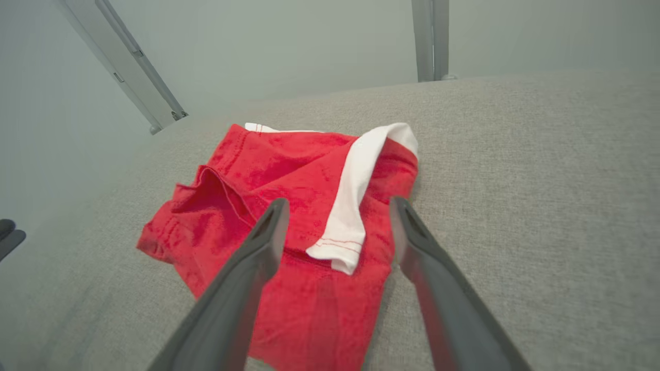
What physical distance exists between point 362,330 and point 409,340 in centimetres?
2.9

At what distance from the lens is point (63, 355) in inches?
8.05

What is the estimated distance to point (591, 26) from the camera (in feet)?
1.47

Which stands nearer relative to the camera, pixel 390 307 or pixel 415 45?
pixel 390 307

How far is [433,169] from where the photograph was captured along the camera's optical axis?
8.15 inches

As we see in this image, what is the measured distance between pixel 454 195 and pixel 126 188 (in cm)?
42.9

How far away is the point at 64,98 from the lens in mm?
748

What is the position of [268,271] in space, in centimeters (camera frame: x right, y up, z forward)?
(-2.0, -2.8, 8.3)

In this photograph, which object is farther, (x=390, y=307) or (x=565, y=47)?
(x=565, y=47)

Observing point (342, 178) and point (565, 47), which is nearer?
point (342, 178)

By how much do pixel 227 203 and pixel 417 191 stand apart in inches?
5.38

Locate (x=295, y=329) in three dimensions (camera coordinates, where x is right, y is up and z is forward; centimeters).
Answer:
(-1.7, -6.9, 12.2)

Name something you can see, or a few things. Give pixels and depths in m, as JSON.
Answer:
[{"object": "garment", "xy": [304, 206], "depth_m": 0.172}]

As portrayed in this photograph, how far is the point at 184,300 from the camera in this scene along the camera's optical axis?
193mm

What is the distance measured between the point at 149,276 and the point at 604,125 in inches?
15.74

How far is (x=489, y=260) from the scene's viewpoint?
0.15 m

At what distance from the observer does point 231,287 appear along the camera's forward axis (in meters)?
0.07

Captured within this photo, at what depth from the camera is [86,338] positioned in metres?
0.21
